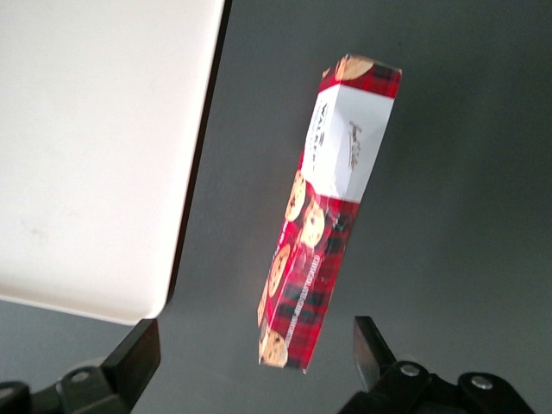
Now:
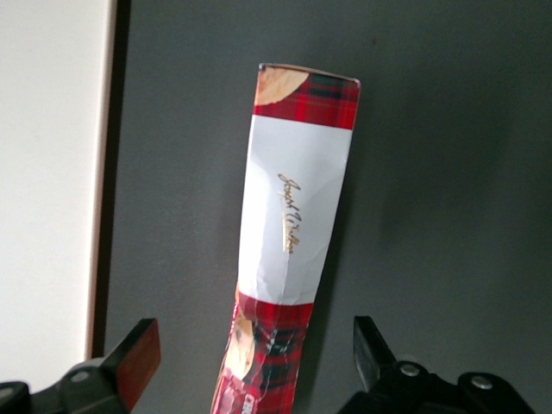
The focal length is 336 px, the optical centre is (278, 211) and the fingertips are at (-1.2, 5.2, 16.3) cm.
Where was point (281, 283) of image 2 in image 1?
[345, 186]
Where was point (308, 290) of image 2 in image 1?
[358, 193]
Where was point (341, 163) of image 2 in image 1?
[385, 118]
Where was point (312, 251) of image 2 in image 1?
[364, 169]
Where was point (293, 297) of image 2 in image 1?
[350, 197]
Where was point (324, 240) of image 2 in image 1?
[371, 163]
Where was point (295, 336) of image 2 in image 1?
[348, 222]
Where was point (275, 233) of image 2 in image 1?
[344, 156]
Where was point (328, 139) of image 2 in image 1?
[380, 103]
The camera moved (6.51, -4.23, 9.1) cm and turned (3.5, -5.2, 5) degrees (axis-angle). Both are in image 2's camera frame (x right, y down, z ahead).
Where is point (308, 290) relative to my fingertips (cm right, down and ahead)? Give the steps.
Same point in image 1: (358, 193)
Lens distortion: small
Without the rotation = (358, 193) rotated by (-3.5, 5.2, -5) degrees = (390, 205)
Shift in y = 205 - 290 = -85 px
Pixels from centre = 205 - 211 = -6 px
Depth = (focal length × move down - pixels from centre × move ahead) / shift = (336 × (-4.23) - (-6) × 9.1) / (-85) = (-1421.28 - (-54.6)) / (-85) = -1366.68 / (-85) = 16.1 cm
Right of the camera = (x - centre x) × depth / focal length = (308 - 278) × 16.1 / 336 = 1.4 cm
Down from the camera = (y - centre y) × depth / focal length = (290 - 211) × 16.1 / 336 = 3.8 cm
From the fingertips = (right, down, depth) - fingertips = (1.4, 3.8, 16.1) - (-1.2, 5.2, 16.3) = (2.6, -1.4, -0.2) cm
Would closing now pinch that exact spot? maybe
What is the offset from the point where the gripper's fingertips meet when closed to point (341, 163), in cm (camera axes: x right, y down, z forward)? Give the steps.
Same point in image 1: (385, 118)
Lens distortion: small
Without the rotation = (385, 118) rotated by (-3.5, 5.2, -5) degrees = (410, 127)
Shift in x = 410 - 341 = 69 px
Pixels from centre = 410 - 278 = 132 px
Depth = (focal length × move right - pixels from centre × move ahead) / shift = (336 × 6.51 - 132 × 9.1) / 69 = (2187.36 - 1201.2) / 69 = 986.16 / 69 = 14.3 cm
Right of the camera = (x - centre x) × depth / focal length = (341 - 278) × 14.3 / 336 = 2.7 cm
Down from the camera = (y - centre y) × depth / focal length = (163 - 211) × 14.3 / 336 = -2.0 cm
From the fingertips = (right, down, depth) - fingertips = (2.7, -2.0, 14.3) - (-1.2, 5.2, 16.3) = (3.9, -7.2, -2.0) cm
Would closing now pinch that exact spot? no
